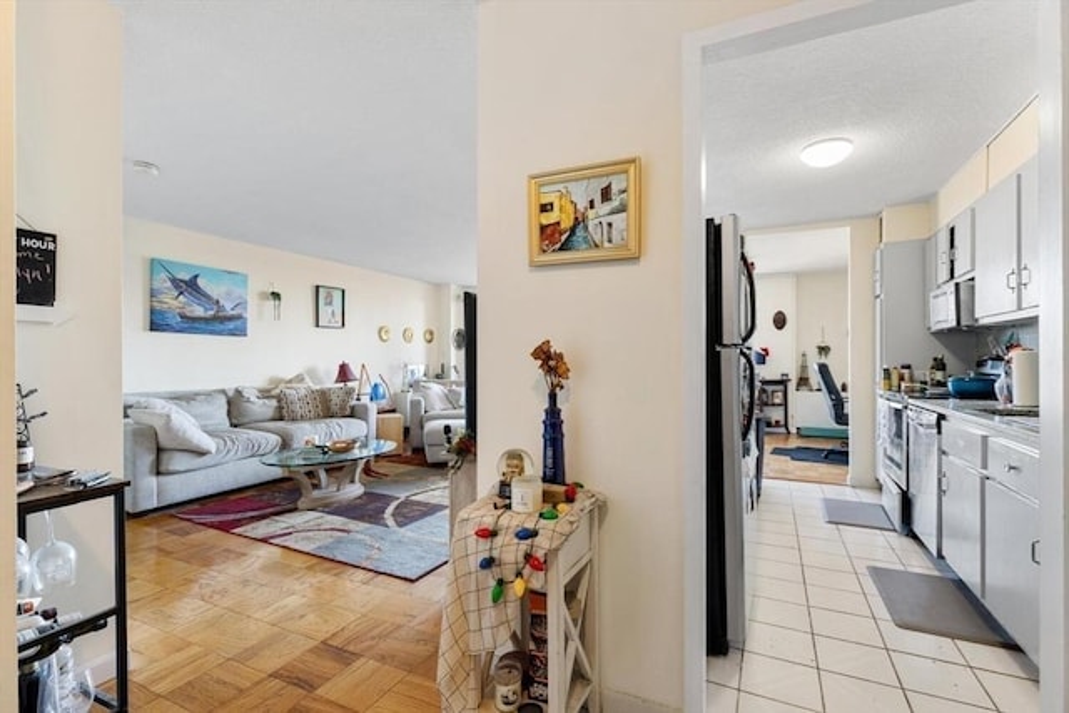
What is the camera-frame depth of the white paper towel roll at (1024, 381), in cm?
218.2
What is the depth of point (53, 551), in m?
1.43
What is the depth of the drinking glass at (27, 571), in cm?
133.3
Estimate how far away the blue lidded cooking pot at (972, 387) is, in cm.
281.6
